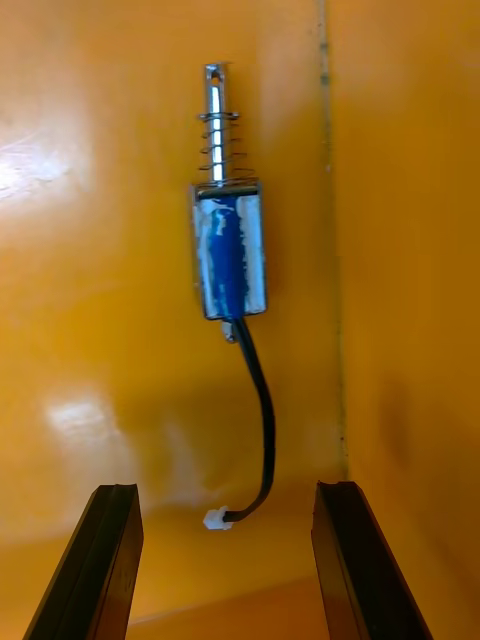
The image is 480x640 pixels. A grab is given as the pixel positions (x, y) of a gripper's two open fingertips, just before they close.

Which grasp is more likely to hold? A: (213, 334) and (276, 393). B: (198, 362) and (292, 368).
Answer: B

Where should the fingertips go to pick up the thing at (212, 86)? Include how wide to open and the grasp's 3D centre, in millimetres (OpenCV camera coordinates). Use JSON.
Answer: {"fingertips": [[191, 345], [283, 337]], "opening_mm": 25, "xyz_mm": [2, 8, 105]}

